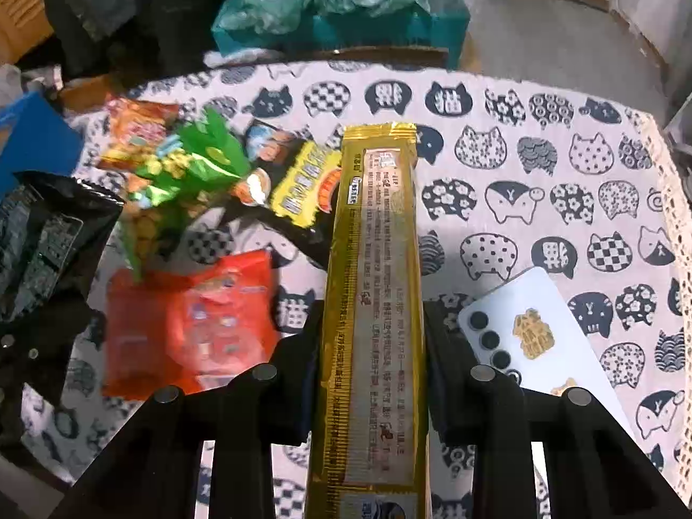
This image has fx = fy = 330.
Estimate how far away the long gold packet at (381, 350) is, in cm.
9.0
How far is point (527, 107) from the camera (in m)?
0.247
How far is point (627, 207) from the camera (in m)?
0.213
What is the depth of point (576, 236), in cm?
21.7
